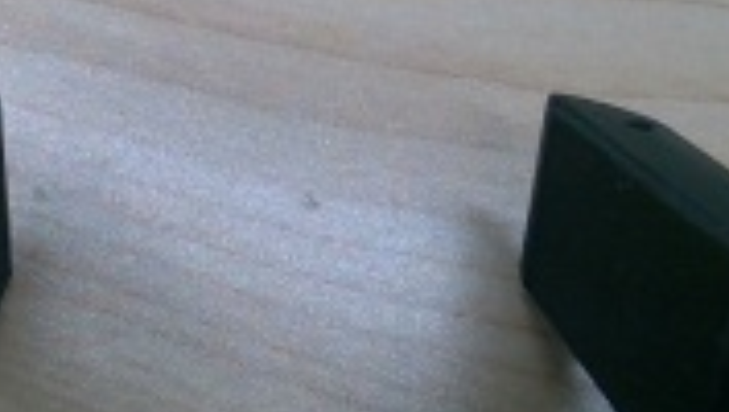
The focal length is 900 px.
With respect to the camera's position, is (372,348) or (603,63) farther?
(603,63)

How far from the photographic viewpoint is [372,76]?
0.12 metres

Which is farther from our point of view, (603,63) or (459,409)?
(603,63)

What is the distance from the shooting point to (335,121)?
119 mm

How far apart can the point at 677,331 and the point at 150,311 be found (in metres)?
0.06

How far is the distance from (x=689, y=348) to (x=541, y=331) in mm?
38

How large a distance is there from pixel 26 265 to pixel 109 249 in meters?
0.01

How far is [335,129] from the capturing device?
119mm

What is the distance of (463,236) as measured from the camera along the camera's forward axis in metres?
0.12

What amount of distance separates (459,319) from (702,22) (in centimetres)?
6.0

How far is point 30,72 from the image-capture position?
114mm

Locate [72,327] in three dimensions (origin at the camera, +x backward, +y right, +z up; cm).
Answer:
(-10.2, -3.4, -1.4)

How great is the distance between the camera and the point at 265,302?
10.8 cm

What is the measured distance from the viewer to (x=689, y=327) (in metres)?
0.07

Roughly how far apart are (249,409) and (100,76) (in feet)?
0.16

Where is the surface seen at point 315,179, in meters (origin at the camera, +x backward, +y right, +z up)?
(-0.116, -0.007, 0.003)

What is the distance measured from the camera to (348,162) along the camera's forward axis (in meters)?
0.12

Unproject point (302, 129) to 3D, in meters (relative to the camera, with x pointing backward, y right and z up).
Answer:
(-0.118, -0.008, 0.010)

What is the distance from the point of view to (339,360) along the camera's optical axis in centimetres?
10.7

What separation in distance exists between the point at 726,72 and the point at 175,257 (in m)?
0.08
